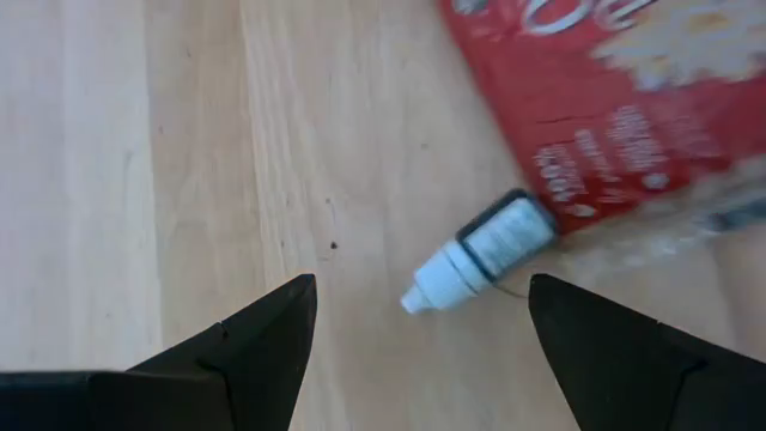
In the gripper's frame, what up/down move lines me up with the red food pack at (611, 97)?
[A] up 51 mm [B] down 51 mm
A
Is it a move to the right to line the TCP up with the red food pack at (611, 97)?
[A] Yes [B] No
A
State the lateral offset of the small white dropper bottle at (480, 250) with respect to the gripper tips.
Right 16 mm
